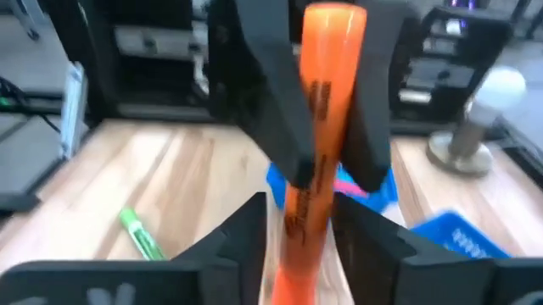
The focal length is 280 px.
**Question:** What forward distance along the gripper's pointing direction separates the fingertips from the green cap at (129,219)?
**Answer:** 182 mm

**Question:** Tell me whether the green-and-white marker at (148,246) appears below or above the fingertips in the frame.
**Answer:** below

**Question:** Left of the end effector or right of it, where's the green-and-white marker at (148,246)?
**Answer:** left

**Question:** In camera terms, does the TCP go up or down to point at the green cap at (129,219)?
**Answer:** down

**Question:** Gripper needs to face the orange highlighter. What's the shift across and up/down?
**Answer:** right 7 mm, up 64 mm

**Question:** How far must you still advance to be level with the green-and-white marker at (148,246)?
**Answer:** 147 mm

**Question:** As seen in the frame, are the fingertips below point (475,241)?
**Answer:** no

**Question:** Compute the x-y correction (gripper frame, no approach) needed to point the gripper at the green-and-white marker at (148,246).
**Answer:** left 146 mm, down 142 mm

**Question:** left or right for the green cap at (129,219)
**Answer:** left

